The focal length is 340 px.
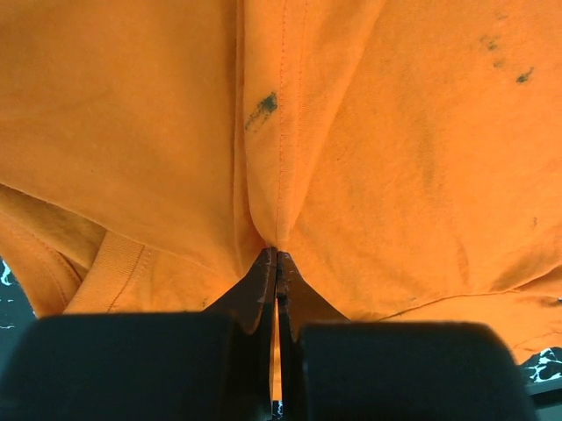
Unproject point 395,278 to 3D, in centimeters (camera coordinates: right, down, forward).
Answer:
(6.0, 3.4, 18.0)

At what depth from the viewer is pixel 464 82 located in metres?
0.129

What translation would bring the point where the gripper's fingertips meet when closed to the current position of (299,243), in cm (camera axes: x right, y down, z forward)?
(1.0, -0.5, 1.5)

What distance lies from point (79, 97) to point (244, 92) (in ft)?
0.190

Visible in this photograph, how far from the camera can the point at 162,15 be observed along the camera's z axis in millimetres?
107

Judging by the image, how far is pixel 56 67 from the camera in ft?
0.369

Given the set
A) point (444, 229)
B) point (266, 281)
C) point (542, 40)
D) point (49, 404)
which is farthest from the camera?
point (444, 229)

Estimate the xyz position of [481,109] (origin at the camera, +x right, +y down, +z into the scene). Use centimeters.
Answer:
(8.0, -4.2, 13.5)

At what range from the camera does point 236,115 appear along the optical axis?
12.5cm

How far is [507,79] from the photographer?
130mm

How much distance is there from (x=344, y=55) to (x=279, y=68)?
2.3cm

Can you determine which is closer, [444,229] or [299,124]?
[299,124]

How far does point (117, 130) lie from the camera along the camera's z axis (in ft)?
0.413

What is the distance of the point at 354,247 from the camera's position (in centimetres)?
16.8

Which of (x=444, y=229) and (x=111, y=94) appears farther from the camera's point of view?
(x=444, y=229)

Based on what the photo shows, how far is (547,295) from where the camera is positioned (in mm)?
195

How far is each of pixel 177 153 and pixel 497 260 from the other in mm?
168

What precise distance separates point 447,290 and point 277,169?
0.408 ft

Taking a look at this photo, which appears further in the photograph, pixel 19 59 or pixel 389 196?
pixel 389 196

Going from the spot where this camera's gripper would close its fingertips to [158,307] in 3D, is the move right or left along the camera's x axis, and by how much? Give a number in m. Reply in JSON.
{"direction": "left", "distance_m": 0.060}

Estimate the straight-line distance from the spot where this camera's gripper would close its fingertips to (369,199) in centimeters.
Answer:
4.9

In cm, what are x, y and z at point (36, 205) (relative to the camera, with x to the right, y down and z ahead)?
(-9.9, -0.3, 13.6)

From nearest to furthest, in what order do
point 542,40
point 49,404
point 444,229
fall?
point 49,404 < point 542,40 < point 444,229

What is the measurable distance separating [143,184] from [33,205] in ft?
0.146

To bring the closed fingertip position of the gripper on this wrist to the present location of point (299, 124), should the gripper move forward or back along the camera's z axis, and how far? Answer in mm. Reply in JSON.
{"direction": "back", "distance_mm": 21}

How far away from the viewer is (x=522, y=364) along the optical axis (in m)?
0.246

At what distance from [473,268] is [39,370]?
0.640 feet
